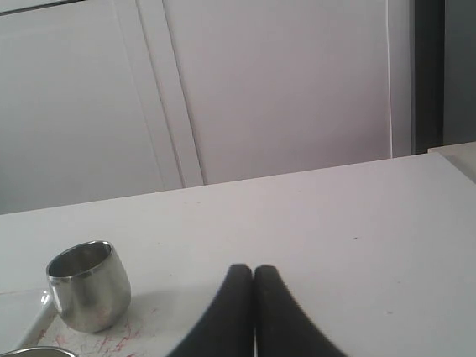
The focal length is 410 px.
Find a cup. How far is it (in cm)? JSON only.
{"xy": [87, 279], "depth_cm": 41.8}
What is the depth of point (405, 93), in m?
1.137
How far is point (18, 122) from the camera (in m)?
1.139
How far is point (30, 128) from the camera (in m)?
1.146
